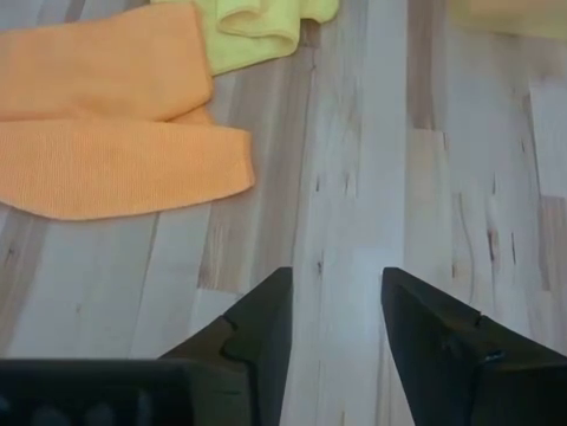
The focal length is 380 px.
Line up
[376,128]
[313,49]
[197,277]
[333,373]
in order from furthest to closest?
1. [313,49]
2. [376,128]
3. [197,277]
4. [333,373]

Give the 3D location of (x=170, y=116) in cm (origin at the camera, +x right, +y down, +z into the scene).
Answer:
(-10.8, -9.2, 37.4)

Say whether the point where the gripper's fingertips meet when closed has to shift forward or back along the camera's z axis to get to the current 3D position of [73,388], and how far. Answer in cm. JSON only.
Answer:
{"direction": "back", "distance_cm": 7.2}

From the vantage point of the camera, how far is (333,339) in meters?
0.31

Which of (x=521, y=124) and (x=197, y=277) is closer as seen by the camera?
(x=197, y=277)

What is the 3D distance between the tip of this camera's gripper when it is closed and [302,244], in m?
0.23

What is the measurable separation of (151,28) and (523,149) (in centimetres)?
40.3

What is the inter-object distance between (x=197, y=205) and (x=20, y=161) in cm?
15.7

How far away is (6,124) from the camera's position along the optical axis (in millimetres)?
357

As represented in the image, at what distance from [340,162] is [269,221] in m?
0.09

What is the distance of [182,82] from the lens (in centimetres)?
39.1

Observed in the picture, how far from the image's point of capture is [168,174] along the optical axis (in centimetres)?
34.5

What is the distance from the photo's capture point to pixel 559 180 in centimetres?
35.6

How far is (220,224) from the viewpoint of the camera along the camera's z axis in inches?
13.59

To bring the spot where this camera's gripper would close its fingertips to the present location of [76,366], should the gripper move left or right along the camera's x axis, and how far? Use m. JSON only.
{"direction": "left", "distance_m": 0.035}

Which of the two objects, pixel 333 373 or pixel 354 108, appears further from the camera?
pixel 354 108

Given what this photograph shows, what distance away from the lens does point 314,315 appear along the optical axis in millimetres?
320

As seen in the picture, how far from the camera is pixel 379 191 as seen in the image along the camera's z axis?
35.5cm

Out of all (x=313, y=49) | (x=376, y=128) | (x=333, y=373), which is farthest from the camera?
(x=313, y=49)

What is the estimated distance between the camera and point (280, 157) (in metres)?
0.37

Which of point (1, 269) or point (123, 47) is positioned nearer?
point (1, 269)

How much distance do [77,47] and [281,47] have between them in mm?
212

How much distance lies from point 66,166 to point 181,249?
0.410 feet

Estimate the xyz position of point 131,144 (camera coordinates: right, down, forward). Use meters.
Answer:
(-0.134, -0.060, 0.347)

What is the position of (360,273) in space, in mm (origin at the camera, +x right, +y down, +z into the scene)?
(68, 53, 330)

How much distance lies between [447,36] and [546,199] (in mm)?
203

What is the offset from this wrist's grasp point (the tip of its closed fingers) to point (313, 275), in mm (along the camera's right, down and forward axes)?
(11, 34, 222)
